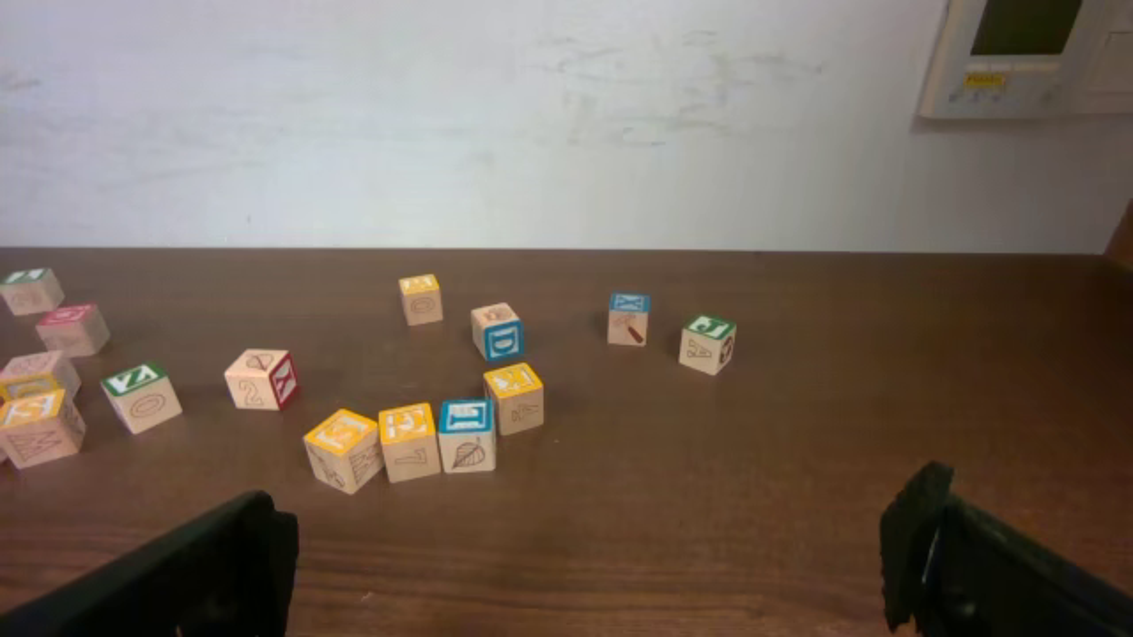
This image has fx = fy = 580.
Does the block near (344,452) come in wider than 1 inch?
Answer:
yep
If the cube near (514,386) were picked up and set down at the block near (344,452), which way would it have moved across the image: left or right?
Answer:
left
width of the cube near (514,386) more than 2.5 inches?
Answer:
nope
